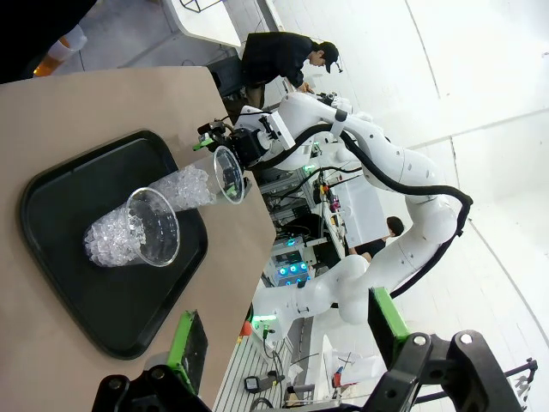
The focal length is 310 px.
Looking through the camera, point (82,165) is about 0.36 meters away.
Between point (141,45) and point (389,37), the greater distance from the camera belongs to point (389,37).
Relative to the camera, point (413,101) is deeper than point (275,318) by 2.62 meters.
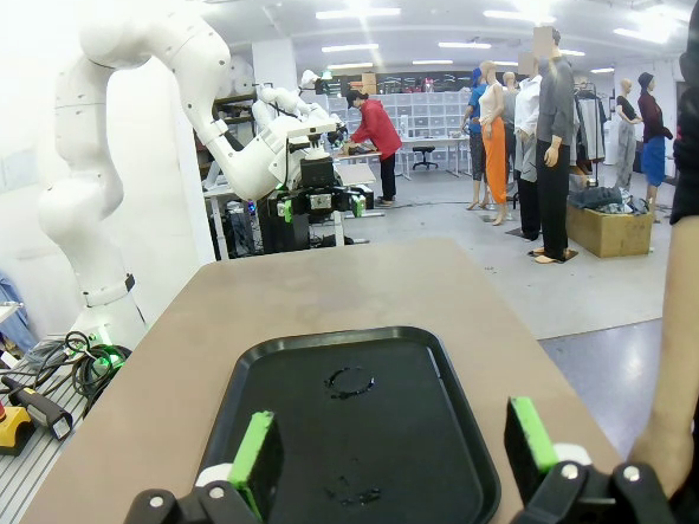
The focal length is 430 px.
Looking through the camera, point (57,361) is about 0.75 meters away.
Between point (128,52) and point (7,473), the greater distance from the camera belongs to point (128,52).
Relative to the camera, point (635,299) is deeper than point (151,5) by 1.76 meters.
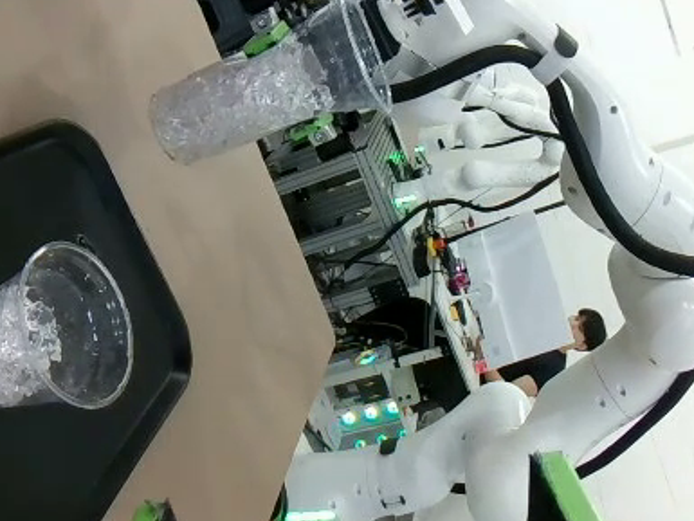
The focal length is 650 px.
Looking through the camera, point (397,289) is about 3.06 meters away.
Between point (411,161) and point (8,100), the greater distance from the camera belongs to point (411,161).
Relative to the camera, point (624,493) is deeper than point (467,447) by 2.23 meters.
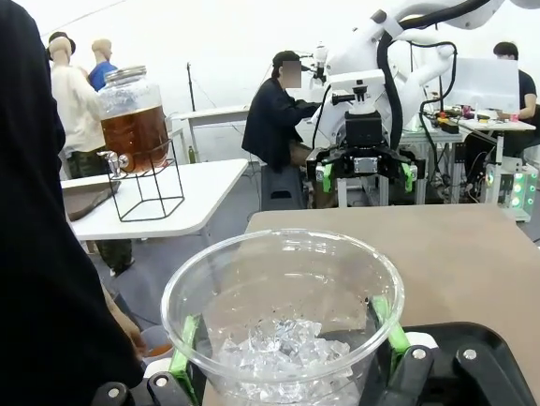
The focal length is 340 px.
Looking through the camera, point (451,105) is about 2.22 meters away.
Between point (247,53) and point (488,142), the greater distance from the camera belongs to point (247,53).
